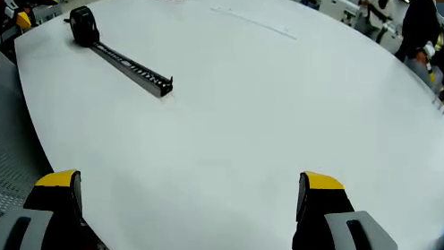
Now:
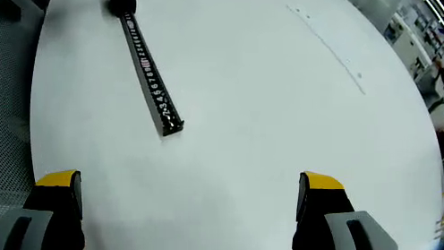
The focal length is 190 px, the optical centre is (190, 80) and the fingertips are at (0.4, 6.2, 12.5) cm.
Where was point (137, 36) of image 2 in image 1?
[110, 51]
